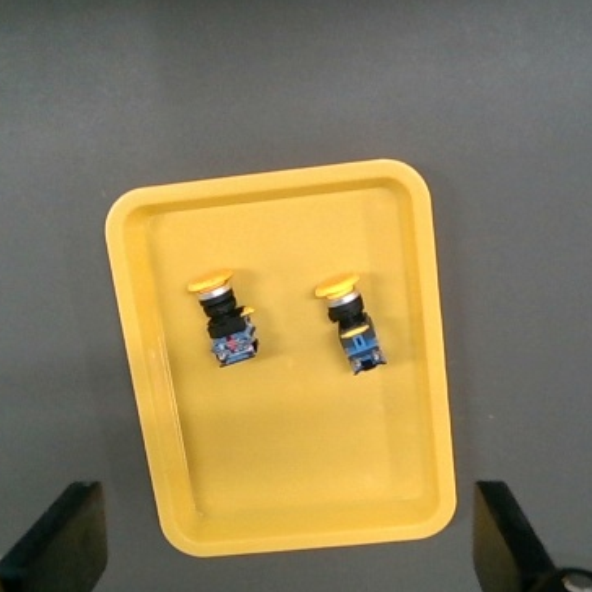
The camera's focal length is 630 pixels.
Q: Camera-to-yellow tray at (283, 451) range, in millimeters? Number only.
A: 578
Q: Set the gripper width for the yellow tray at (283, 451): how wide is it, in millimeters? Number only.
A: 264
